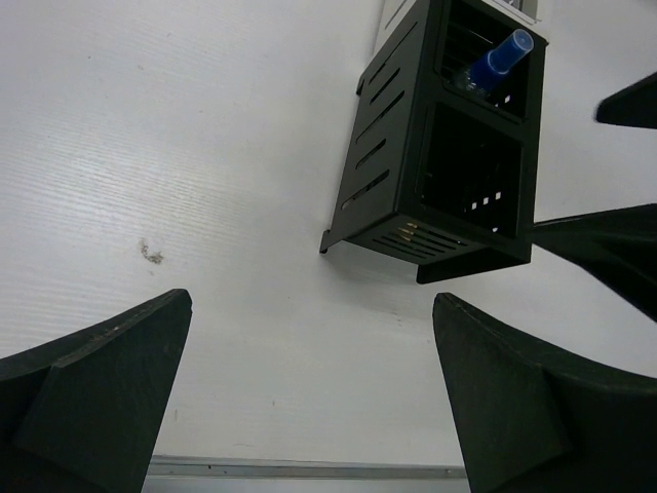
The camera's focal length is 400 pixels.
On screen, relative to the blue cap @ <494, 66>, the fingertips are lower.
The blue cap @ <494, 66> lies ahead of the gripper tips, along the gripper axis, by 20.0 centimetres.
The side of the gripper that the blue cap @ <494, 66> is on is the right.
